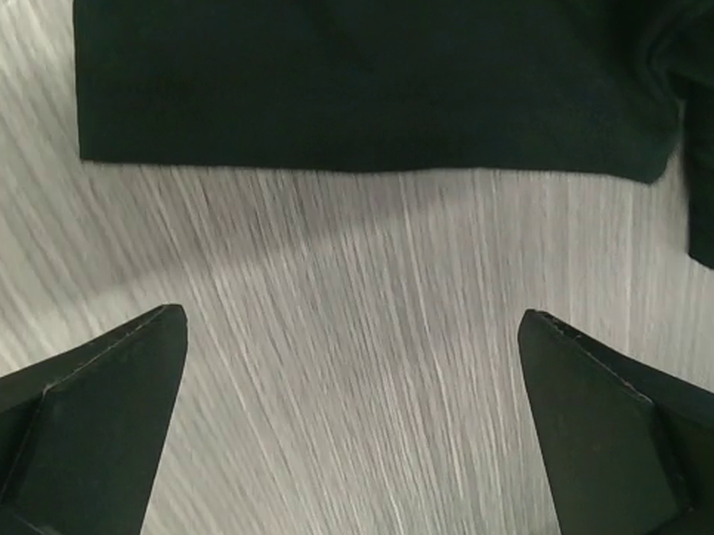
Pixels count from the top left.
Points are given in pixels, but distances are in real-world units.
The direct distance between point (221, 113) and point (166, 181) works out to 1.0 inches.
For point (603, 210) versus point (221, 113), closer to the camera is point (221, 113).
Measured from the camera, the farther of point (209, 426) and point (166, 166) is point (209, 426).
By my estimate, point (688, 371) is 11.6 inches from the camera.
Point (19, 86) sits 5.5 inches from the camera.
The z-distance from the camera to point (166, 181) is 6.4 inches.
